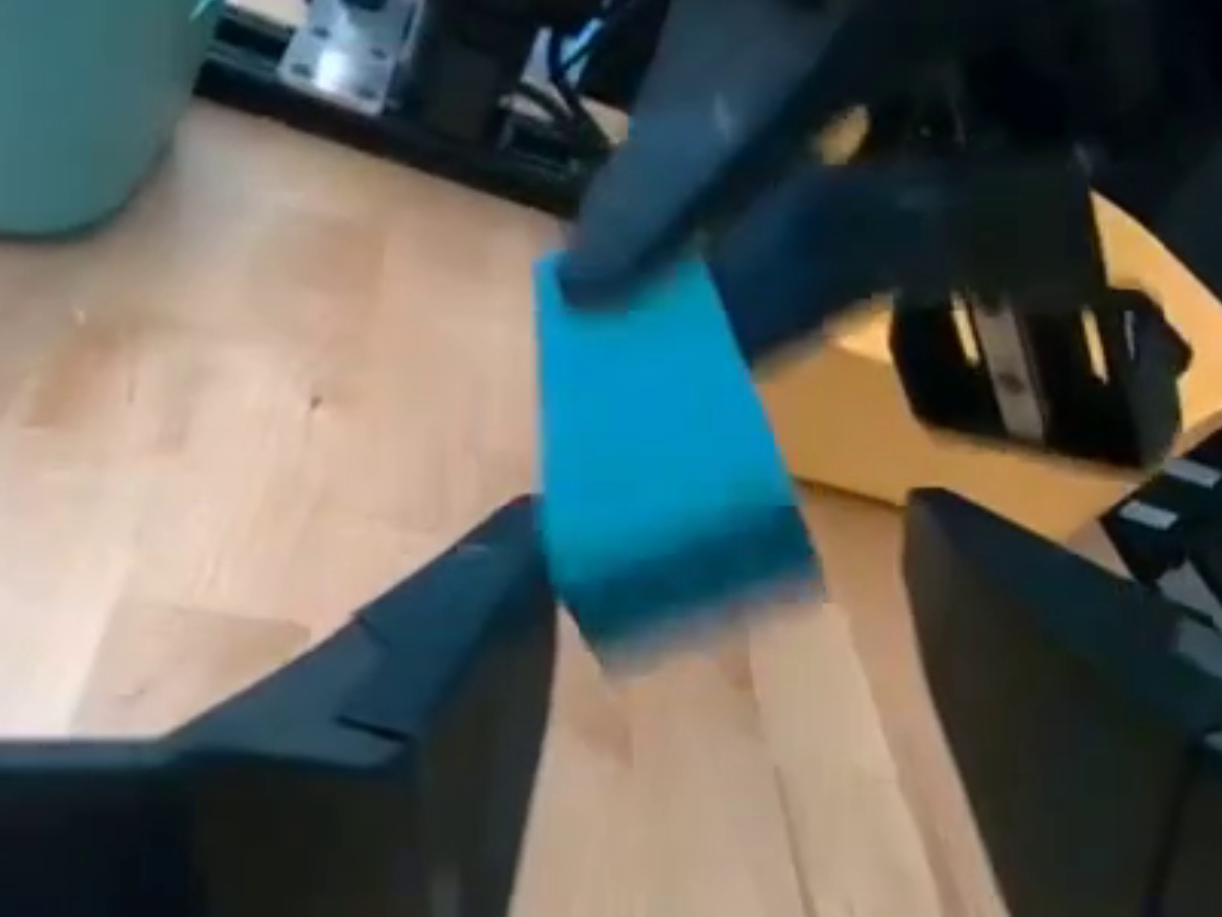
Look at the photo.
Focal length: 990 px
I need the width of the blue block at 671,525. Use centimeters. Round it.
I'd put it at 2 centimeters.

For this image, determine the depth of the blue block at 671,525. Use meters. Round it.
The depth is 0.09 meters.

